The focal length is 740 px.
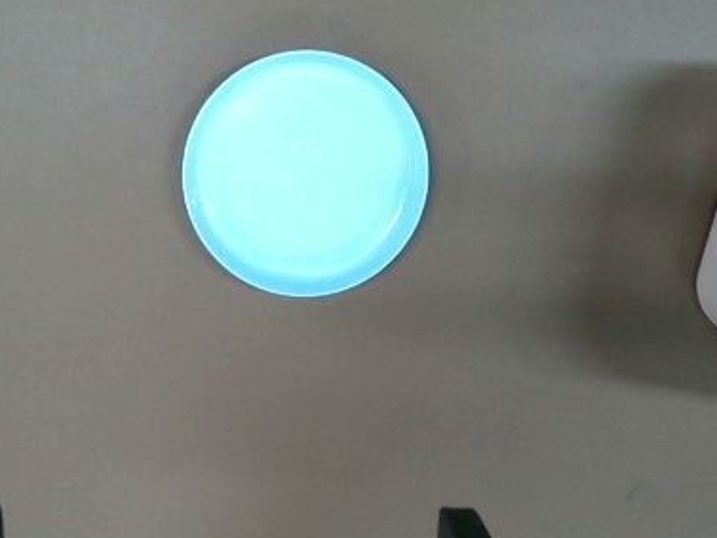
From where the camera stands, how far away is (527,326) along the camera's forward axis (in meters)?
0.619

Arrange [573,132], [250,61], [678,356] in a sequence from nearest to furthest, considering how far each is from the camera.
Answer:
[250,61], [573,132], [678,356]

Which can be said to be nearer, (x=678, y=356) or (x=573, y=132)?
(x=573, y=132)

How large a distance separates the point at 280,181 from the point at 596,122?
245 mm

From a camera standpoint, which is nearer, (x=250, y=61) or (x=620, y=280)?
(x=250, y=61)

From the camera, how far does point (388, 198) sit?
0.576m

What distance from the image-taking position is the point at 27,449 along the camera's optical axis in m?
0.600

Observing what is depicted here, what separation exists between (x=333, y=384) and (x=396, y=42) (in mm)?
275

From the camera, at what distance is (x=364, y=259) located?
58.2cm

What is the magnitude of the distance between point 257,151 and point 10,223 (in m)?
0.206

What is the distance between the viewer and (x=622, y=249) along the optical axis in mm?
612

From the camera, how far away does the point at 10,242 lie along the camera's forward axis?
22.06 inches

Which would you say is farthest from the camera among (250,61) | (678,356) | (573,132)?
(678,356)

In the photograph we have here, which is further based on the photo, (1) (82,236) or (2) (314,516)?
(2) (314,516)

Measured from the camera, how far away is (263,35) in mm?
547

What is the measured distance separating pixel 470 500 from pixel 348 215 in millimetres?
273

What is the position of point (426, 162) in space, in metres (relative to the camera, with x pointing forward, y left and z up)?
(0.566, -0.050, 0.080)

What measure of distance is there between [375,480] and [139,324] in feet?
0.789

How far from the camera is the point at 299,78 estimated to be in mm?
548

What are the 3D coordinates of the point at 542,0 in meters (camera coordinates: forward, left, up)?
(0.563, -0.134, 0.198)

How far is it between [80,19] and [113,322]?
23.7 cm

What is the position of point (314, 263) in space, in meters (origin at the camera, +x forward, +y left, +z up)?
(0.582, 0.036, 0.004)

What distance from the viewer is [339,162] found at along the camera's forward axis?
0.568m
